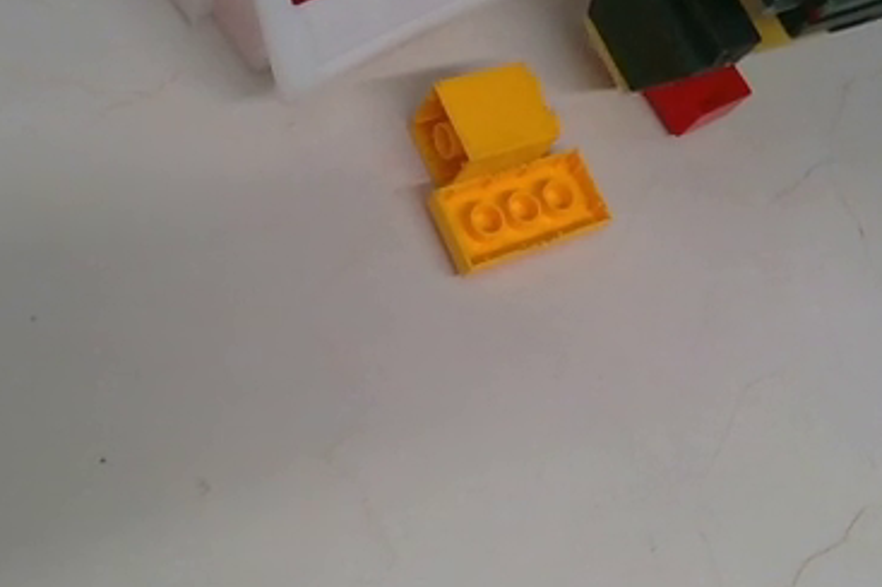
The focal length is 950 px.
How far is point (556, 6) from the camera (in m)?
0.396
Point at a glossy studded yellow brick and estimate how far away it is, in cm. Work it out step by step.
Pixel: (498, 217)
Opposite edges: (505, 171), (533, 250)
Span in pixels = √((533 - 505)² + (250 - 171)²) = 84 px
Real span ≈ 3.1 cm
Distance = focal length · real span / span in pixels = 950 · 3.1 / 84 = 35.1 cm
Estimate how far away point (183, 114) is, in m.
0.324
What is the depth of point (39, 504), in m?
0.269
